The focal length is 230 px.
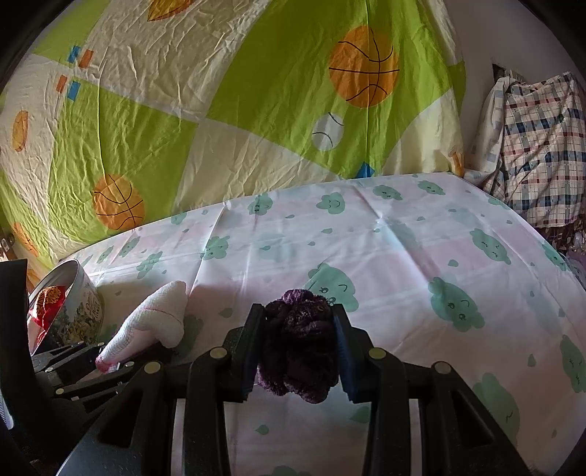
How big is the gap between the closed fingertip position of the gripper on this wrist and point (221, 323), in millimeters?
94

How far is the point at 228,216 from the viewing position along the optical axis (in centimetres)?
36.4

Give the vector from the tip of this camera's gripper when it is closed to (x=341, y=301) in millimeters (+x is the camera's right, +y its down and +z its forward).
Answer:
(38, 6, 58)

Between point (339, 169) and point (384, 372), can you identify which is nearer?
point (384, 372)

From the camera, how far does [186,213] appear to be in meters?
0.409

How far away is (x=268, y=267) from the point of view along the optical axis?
0.790 ft

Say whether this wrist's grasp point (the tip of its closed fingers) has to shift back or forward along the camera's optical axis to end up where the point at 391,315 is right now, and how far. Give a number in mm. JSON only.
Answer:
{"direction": "forward", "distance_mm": 35}

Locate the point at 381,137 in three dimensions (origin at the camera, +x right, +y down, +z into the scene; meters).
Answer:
(0.159, -0.211, 0.356)

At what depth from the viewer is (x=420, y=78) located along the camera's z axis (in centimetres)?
26.6

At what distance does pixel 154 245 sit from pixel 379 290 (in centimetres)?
36.5

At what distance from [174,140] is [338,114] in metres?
0.290

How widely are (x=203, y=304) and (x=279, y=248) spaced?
108 mm

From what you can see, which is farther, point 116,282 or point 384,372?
point 116,282

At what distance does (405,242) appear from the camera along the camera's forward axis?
0.232m

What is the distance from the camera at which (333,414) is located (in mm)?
113

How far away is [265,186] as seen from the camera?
414mm

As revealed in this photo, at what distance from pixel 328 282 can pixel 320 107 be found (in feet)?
0.977

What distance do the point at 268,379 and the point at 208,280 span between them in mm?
168

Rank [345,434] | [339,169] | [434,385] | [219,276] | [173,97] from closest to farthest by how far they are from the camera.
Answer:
[434,385] < [345,434] < [219,276] < [173,97] < [339,169]

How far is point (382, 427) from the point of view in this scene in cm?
4.3

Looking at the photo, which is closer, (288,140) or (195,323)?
(195,323)

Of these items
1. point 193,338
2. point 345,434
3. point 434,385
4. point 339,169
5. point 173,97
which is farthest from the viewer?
point 339,169

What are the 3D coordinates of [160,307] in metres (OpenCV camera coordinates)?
(-0.109, 0.044, 0.154)

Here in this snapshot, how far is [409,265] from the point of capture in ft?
0.670

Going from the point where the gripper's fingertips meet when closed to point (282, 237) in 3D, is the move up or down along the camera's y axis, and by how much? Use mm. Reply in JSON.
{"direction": "up", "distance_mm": 55}

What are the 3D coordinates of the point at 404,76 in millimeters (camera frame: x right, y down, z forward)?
(196, -315, 275)

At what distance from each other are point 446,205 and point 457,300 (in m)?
0.189
